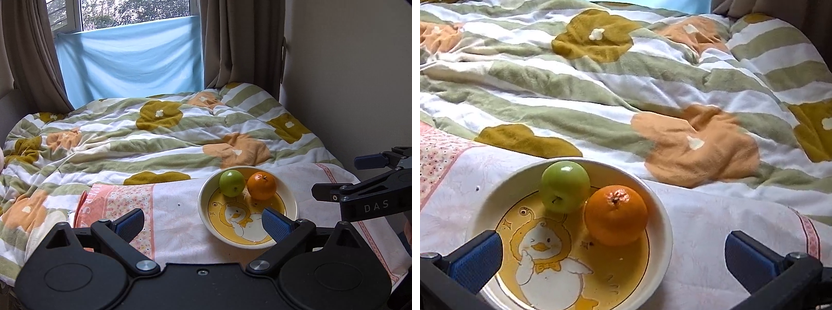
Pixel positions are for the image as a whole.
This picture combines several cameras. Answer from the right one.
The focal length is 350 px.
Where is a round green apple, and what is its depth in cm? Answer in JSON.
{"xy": [565, 186], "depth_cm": 34.4}
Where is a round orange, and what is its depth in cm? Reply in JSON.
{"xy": [615, 214], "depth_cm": 31.5}
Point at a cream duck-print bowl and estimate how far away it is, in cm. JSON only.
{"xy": [662, 238], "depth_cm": 32.4}
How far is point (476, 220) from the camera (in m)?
0.327
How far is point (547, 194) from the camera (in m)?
0.350
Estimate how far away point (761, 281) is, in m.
0.098
